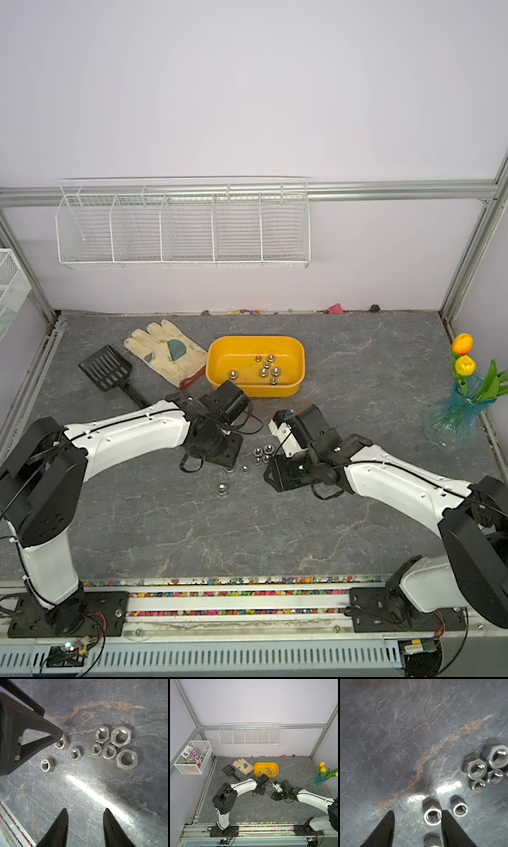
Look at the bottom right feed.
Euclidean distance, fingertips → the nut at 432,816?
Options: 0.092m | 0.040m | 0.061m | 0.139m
0.040m

